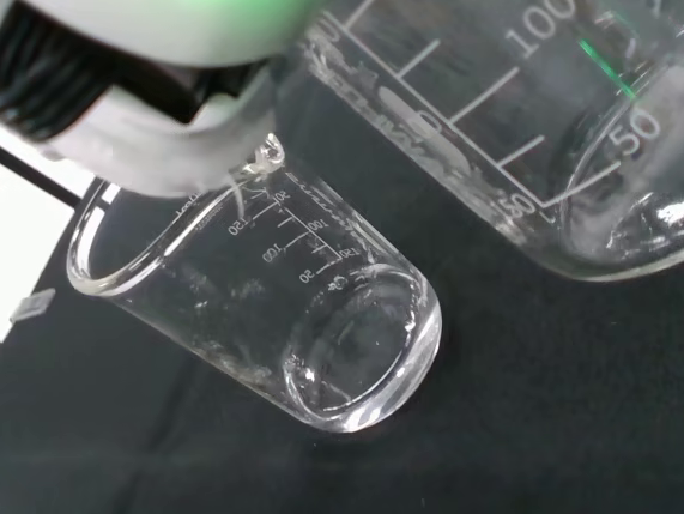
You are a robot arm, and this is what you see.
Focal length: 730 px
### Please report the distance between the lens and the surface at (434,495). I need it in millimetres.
202 millimetres

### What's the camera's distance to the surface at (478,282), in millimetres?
238 millimetres

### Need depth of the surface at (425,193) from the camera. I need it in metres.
0.285 metres

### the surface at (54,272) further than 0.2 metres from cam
yes

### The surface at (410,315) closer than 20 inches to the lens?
yes

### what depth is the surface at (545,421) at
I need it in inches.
7.6 inches

